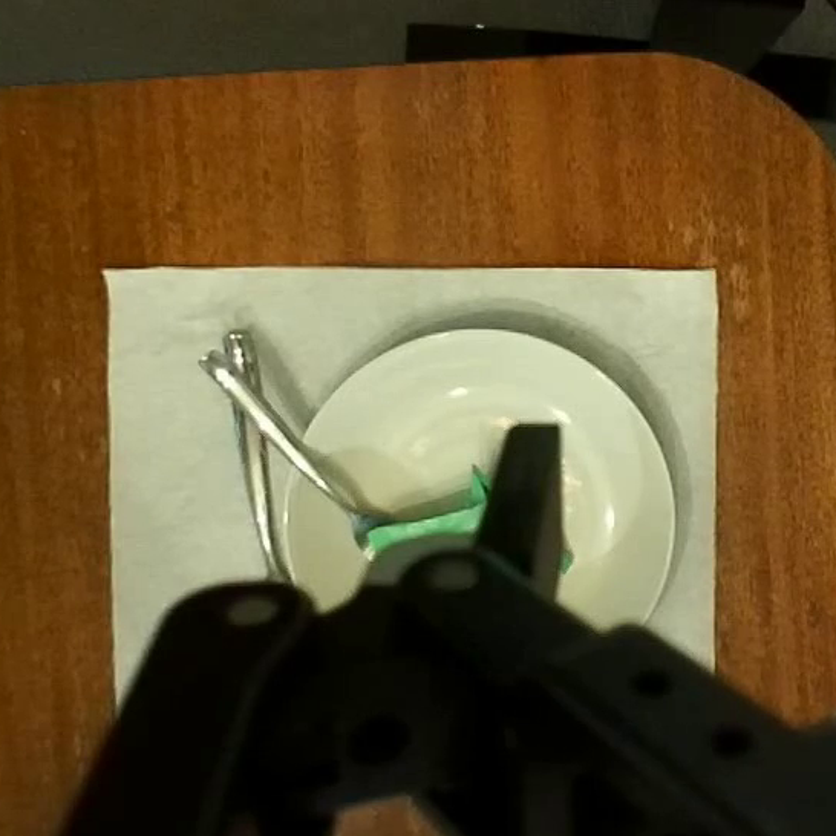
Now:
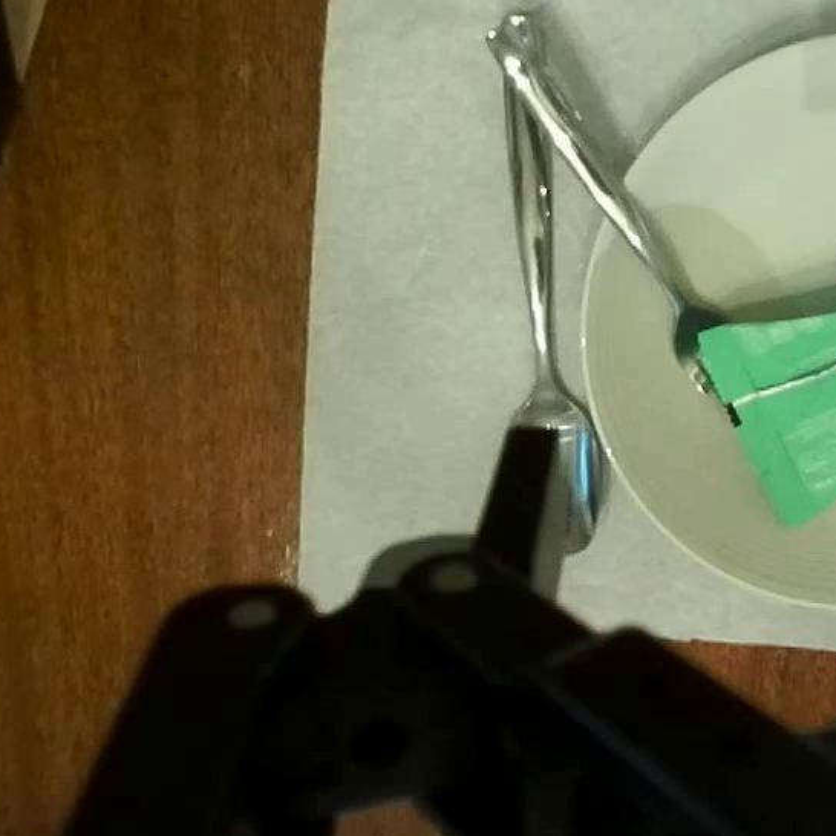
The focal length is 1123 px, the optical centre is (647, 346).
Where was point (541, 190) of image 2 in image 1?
[259, 445]
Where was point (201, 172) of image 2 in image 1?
[31, 452]
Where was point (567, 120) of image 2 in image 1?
[261, 401]
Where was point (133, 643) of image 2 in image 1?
[5, 779]
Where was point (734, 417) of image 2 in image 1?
hidden
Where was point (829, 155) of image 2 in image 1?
[449, 406]
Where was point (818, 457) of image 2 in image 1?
hidden
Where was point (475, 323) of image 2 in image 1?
[224, 537]
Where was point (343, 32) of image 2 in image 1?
[120, 353]
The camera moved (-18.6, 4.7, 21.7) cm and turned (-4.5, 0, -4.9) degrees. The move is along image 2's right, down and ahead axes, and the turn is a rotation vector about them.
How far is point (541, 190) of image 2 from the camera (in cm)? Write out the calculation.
In image 1: (259, 445)
Lens distortion: small
Corrected for the turn = (259, 445) rotated by (4.5, 0, 4.9) degrees = (257, 323)
Parallax in x = 257 - 541 = -284 px
Pixels from centre = 257 - 647 = -390 px
Depth = (focal length × move right - pixels from centre × move ahead) / parallax = (1123 × (-18.6) - (-390) × 21.7) / (-284) = (-20887.8 - (-8463)) / (-284) = -12424.8 / (-284) = 43.7 cm
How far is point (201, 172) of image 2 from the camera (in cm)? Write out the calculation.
In image 1: (31, 452)
Lens distortion: small
Corrected for the turn = (31, 452) rotated by (4.5, 0, 4.9) degrees = (30, 311)
Parallax in x = 30 - 201 = -171 px
Pixels from centre = 30 - 647 = -617 px
Depth = (focal length × move right - pixels from centre × move ahead) / parallax = (1123 × (-18.6) - (-617) × 21.7) / (-171) = (-20887.8 - (-13388.9)) / (-171) = -7498.9 / (-171) = 43.9 cm
